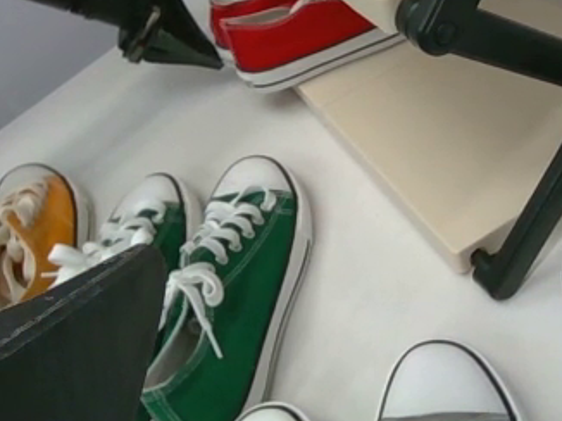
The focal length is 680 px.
- Does point (28, 383) lie farther from the camera than point (505, 283)?
Options: No | Yes
- No
- Point (314, 118) and point (88, 378): which of them is farther from the lens?
Options: point (314, 118) | point (88, 378)
- point (314, 118)
- Point (449, 307) vs point (285, 52), which is nearer the lens?
Options: point (449, 307) | point (285, 52)
- point (449, 307)
- Say the depth of point (373, 337).
Options: 21.6 cm | 100.5 cm | 216.8 cm | 46.6 cm
- 46.6 cm
- From point (314, 118), how far is point (373, 337)?
Options: 26.7 cm | 60.9 cm | 40.3 cm | 92.0 cm
- 26.7 cm
- Based on this photo, what's the distance between point (449, 307) and point (285, 52)?
Options: 30.2 cm | 58.2 cm
- 30.2 cm
- Find the distance between point (28, 383) and point (505, 283).
Options: 19.6 cm | 37.9 cm
- 37.9 cm
